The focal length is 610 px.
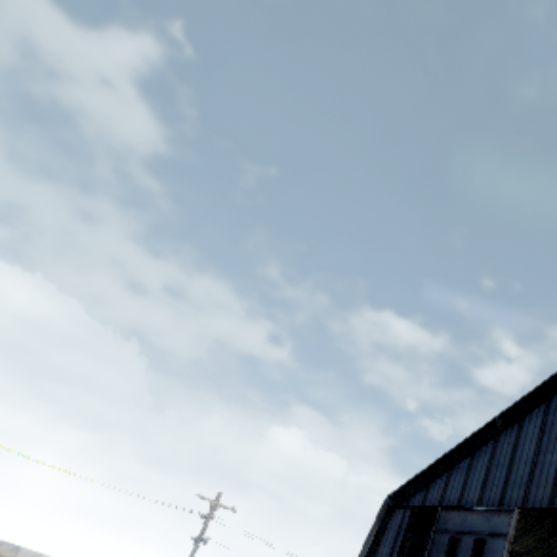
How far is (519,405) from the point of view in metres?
22.5

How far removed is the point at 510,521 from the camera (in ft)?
63.7

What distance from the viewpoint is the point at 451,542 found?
74.3ft

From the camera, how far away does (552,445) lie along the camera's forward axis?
65.2 ft

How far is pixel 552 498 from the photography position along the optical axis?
60.5 feet

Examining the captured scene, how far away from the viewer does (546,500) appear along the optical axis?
1863cm

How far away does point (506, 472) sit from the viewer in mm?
21297

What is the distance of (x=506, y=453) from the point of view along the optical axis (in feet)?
71.9
